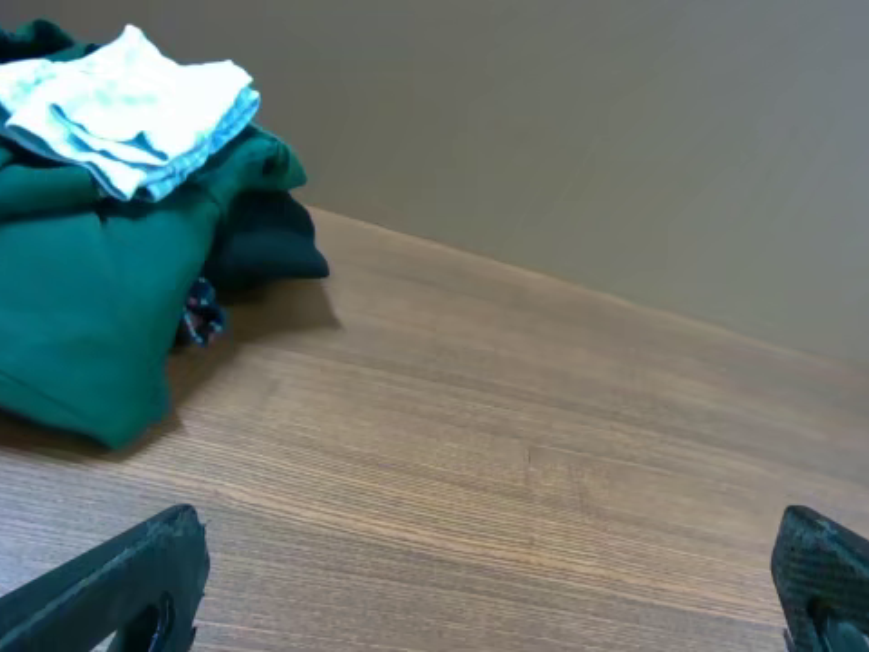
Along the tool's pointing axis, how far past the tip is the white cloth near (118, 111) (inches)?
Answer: 10.7 inches
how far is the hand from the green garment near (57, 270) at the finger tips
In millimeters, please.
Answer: 293 millimeters
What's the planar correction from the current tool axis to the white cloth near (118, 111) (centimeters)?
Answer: 21.0 centimeters to the left / 3.8 centimeters up
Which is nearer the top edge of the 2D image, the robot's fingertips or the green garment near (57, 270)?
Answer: the green garment near (57, 270)
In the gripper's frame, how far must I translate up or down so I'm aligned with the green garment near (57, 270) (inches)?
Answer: 1.1 inches down
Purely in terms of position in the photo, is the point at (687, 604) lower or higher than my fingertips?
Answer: lower
